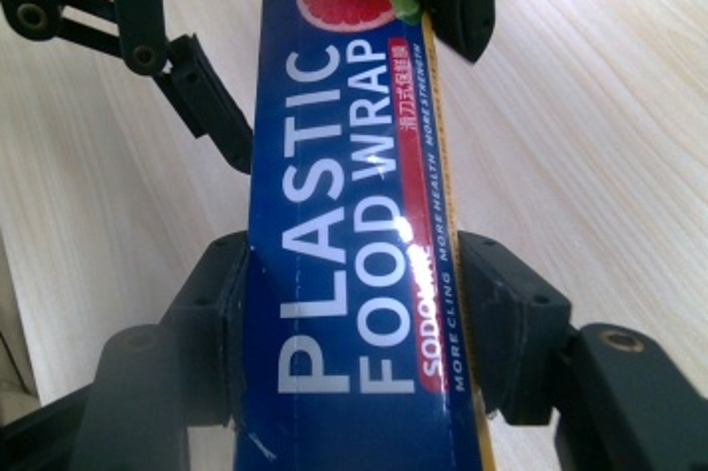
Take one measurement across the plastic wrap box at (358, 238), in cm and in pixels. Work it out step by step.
True span ≈ 3.7 cm
Opposite edges: (249, 238), (452, 238)
Span in pixels = 452 − 249 = 203 px
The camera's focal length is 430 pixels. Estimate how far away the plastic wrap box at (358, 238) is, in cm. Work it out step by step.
Distance from the camera = focal length × true span ÷ span in pixels = 430 × 3.7 ÷ 203 = 7.8 cm
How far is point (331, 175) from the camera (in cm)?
8.4
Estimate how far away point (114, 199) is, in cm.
24.4
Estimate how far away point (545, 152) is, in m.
0.245
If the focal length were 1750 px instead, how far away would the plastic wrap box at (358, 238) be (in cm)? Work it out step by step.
Distance from the camera = focal length × true span ÷ span in pixels = 1750 × 3.7 ÷ 203 = 31.9 cm
